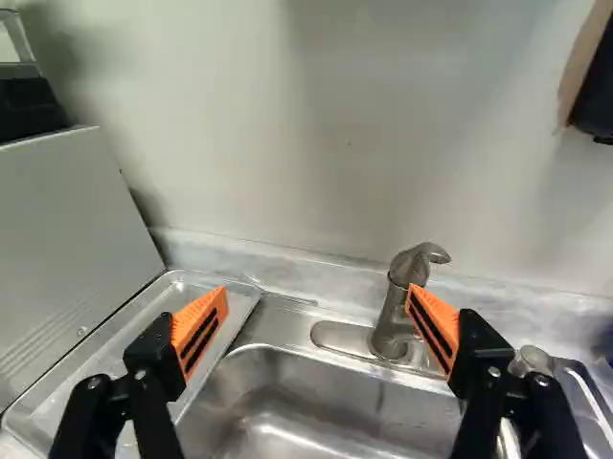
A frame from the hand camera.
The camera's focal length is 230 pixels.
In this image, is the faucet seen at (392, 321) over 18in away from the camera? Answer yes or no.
no
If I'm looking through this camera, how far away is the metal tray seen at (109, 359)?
approximately 14.4in
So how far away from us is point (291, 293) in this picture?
approximately 18.9in
